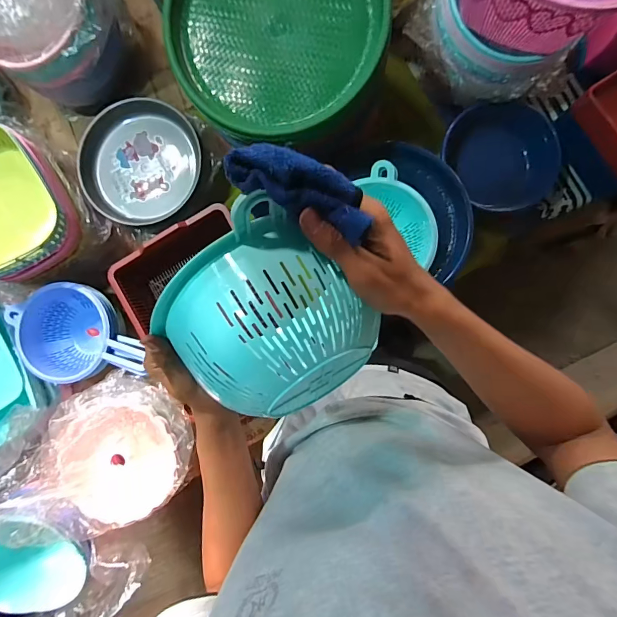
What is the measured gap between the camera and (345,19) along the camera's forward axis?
672mm

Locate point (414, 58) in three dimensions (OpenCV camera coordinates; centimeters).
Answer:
(26.8, -63.1, 96.6)

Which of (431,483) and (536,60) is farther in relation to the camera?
(536,60)

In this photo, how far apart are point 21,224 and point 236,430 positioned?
32.03 inches

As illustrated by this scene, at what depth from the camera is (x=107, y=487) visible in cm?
78.7

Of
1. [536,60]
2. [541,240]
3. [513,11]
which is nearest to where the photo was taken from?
[513,11]

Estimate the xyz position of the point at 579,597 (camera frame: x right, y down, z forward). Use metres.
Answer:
(0.160, 0.171, 0.227)

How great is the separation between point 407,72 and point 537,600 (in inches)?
42.83

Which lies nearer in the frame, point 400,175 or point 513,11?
point 513,11

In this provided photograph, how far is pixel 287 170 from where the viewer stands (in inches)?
9.64

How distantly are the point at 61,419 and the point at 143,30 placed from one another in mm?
985

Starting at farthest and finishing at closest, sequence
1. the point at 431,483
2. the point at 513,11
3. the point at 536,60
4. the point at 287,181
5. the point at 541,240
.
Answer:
the point at 541,240 > the point at 536,60 > the point at 513,11 > the point at 431,483 > the point at 287,181

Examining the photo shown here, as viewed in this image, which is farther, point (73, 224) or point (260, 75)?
point (73, 224)

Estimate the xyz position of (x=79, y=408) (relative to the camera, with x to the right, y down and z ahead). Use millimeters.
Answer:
(-470, 205, 786)

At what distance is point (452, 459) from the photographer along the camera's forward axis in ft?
1.235

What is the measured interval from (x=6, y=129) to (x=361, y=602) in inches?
41.02

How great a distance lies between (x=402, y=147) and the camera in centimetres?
84.3

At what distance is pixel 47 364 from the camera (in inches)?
36.26

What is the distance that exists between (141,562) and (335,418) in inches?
25.54

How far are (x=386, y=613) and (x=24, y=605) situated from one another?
38.89 inches

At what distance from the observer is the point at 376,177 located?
0.732m

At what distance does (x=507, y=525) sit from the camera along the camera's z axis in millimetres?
283

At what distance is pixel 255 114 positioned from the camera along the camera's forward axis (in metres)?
0.692
